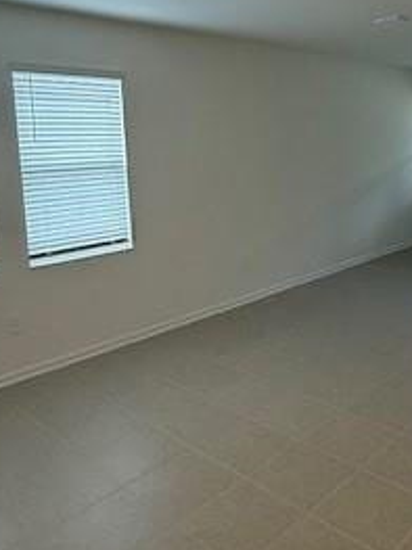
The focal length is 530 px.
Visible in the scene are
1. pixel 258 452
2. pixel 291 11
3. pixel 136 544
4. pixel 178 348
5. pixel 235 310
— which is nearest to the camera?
pixel 136 544

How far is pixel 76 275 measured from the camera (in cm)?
418

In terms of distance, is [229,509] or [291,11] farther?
[291,11]

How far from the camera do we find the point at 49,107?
12.7 feet

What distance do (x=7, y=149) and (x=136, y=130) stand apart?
0.99 meters

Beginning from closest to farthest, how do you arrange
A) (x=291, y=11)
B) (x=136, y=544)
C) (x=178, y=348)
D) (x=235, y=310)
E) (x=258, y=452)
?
(x=136, y=544)
(x=258, y=452)
(x=291, y=11)
(x=178, y=348)
(x=235, y=310)

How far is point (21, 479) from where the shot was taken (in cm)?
291

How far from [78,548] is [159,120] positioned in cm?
311

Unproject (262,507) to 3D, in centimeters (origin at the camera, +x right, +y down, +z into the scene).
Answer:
(27, 99, 246)

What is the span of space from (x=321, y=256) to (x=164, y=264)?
7.14ft

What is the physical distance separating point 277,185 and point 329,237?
1.11 meters

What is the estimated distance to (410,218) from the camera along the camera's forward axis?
282 inches

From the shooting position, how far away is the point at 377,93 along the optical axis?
6.24m

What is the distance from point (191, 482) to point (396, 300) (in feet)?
10.1

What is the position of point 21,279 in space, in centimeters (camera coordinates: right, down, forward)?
(-121, -2, 395)

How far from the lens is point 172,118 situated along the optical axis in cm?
447

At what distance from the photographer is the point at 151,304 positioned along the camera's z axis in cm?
466

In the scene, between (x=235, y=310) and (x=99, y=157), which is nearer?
(x=99, y=157)

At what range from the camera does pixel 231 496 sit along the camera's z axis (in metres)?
2.56

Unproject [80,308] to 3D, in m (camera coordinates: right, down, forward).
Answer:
(-0.88, 0.20, 4.25)

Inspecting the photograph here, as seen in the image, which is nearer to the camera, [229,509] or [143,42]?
[229,509]

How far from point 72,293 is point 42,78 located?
5.10 ft

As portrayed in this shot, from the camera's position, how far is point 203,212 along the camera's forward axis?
4843 millimetres
